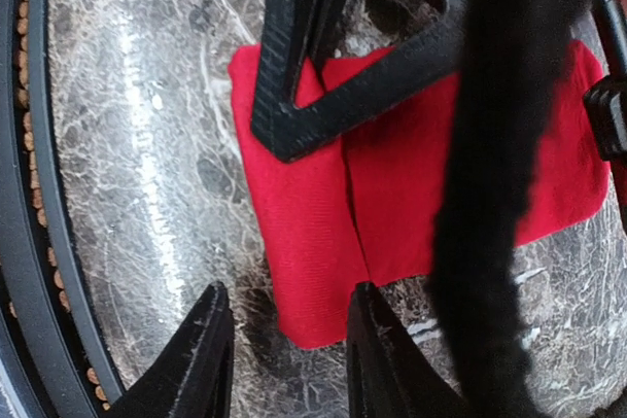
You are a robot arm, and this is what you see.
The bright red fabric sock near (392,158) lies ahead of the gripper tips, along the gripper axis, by 0.048m.
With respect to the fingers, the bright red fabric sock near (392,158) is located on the right.
